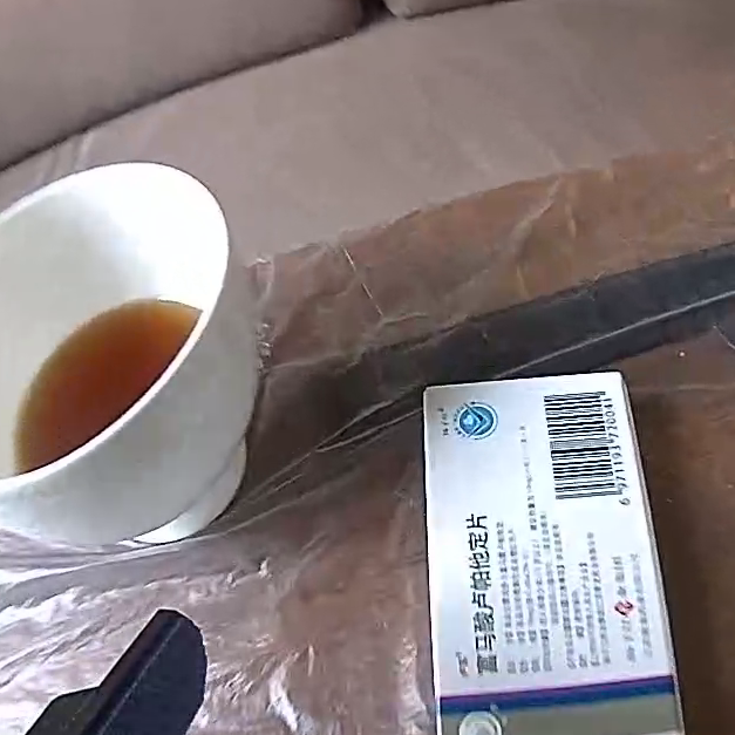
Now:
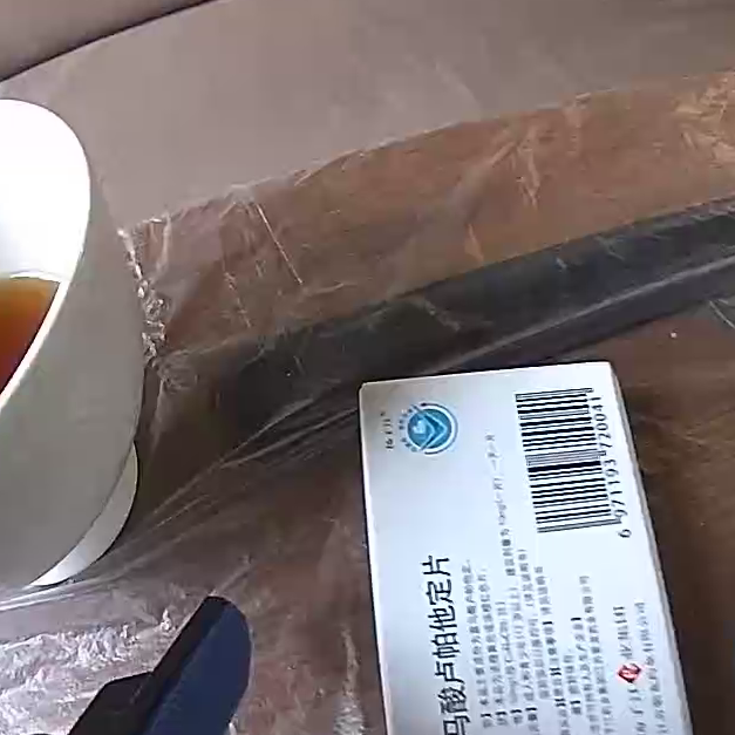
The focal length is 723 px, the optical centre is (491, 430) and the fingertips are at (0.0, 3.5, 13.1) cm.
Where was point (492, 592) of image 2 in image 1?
[518, 542]
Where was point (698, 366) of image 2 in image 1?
[701, 377]
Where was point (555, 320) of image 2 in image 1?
[584, 341]
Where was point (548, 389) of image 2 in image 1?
[571, 392]
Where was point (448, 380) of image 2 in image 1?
[493, 385]
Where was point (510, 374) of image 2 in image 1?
[542, 381]
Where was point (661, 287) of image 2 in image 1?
[674, 315]
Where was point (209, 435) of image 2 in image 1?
[306, 428]
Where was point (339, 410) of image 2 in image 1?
[410, 409]
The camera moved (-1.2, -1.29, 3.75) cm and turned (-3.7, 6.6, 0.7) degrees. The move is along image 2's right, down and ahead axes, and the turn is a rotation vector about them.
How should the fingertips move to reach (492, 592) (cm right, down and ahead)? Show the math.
Same point in image 1: (518, 542)
Lens distortion: small
Corrected for the turn = (518, 542) rotated by (3.7, -6.6, -0.7) degrees = (436, 495)
Parallax in y = 495 − 592 = -97 px
Pixels from centre = 495 − 430 = 65 px
Depth = (focal length × move down − pixels from centre × move ahead) / parallax = (723 × (-1.29) − 65 × 3.75) / (-97) = (-932.67 − 243.75) / (-97) = -1176.42 / (-97) = 12.1 cm
Right of the camera = (x − centre x) × depth / focal length = (492 − 491) × 12.1 / 723 = 0.0 cm
Down from the camera = (y − centre y) × depth / focal length = (592 − 430) × 12.1 / 723 = 2.7 cm
Offset = (right, down, depth) − fingertips = (0.0, 2.7, 12.1) − (0.0, 3.5, 13.1) = (0.0, -0.8, -1.0) cm
Would closing now pinch that exact spot? yes
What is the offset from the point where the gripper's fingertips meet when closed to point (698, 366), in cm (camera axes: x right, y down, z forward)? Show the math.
Same point in image 1: (701, 377)
Lens distortion: small
Corrected for the turn = (701, 377) rotated by (3.7, -6.6, -0.7) degrees = (613, 330)
Parallax in x = 613 − 698 = -85 px
Pixels from centre = 613 − 491 = 122 px
Depth = (focal length × move right − pixels from centre × move ahead) / parallax = (723 × (-1.2) − 122 × 3.75) / (-85) = (-867.6 − 457.5) / (-85) = -1325.1 / (-85) = 15.6 cm
Right of the camera = (x − centre x) × depth / focal length = (698 − 491) × 15.6 / 723 = 4.5 cm
Down from the camera = (y − centre y) × depth / focal length = (366 − 430) × 15.6 / 723 = -1.4 cm
Offset = (right, down, depth) − fingertips = (4.5, -1.4, 15.6) − (0.0, 3.5, 13.1) = (4.5, -4.9, 2.5) cm
Would closing now pinch that exact spot? no
